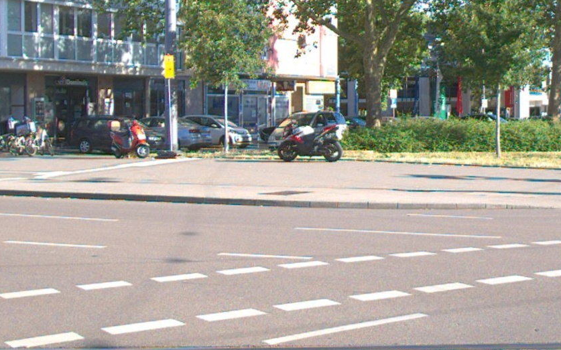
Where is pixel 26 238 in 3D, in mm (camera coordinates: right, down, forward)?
(-3029, 719, 13395)

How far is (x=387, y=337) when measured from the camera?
292 inches

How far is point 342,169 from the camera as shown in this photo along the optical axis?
26.6 meters

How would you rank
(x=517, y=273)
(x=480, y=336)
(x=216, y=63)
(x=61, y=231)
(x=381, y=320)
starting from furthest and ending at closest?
(x=216, y=63), (x=61, y=231), (x=517, y=273), (x=381, y=320), (x=480, y=336)

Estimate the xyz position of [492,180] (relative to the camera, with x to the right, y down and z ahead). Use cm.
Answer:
(468, 12, 2371)

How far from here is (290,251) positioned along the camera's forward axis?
11.6m

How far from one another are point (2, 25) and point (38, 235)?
31.4 meters

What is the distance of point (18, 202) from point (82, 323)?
11.8 m

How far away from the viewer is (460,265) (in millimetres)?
10404

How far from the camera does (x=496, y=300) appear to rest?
28.4 ft

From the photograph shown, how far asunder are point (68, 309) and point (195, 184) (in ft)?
48.1

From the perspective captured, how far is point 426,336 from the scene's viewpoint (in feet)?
24.3

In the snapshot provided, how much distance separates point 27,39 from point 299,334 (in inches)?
1529

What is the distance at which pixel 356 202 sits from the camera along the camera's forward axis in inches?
735

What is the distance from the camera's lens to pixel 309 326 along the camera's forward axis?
25.7 ft

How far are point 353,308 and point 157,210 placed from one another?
9.52 metres

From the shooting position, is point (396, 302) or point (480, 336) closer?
point (480, 336)

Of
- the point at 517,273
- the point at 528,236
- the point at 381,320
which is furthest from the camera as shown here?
the point at 528,236

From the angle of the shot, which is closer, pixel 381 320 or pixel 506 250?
pixel 381 320

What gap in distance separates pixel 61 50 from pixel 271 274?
37.6 m

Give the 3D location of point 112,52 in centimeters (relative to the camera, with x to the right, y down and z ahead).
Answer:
(-744, -524, 4904)

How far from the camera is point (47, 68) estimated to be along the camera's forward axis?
45.4 meters

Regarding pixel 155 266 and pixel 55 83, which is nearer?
pixel 155 266
